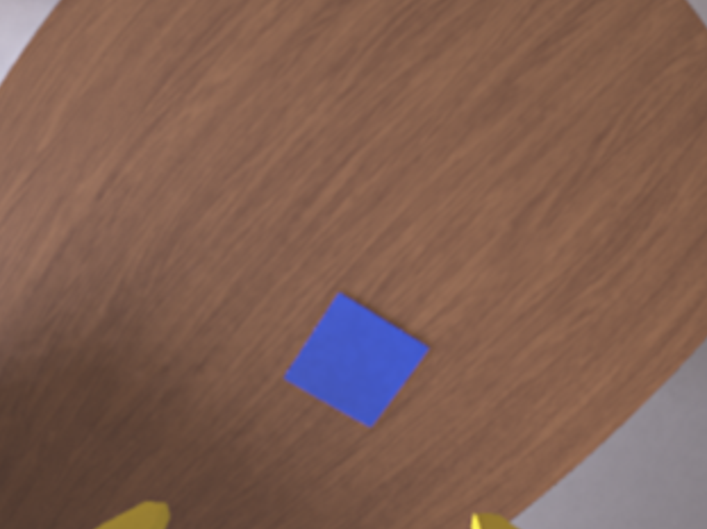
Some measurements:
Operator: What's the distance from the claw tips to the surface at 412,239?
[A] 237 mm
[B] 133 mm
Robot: [A] 237 mm
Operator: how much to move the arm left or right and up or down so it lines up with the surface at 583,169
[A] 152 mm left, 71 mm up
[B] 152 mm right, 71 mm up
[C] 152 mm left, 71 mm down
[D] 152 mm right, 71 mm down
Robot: [B] 152 mm right, 71 mm up
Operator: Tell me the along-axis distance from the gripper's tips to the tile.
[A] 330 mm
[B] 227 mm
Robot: [B] 227 mm
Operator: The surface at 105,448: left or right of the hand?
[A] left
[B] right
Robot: [A] left
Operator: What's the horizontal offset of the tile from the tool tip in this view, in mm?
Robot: 4 mm right
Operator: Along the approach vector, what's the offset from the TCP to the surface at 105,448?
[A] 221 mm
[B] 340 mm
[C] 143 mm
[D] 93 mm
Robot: [A] 221 mm
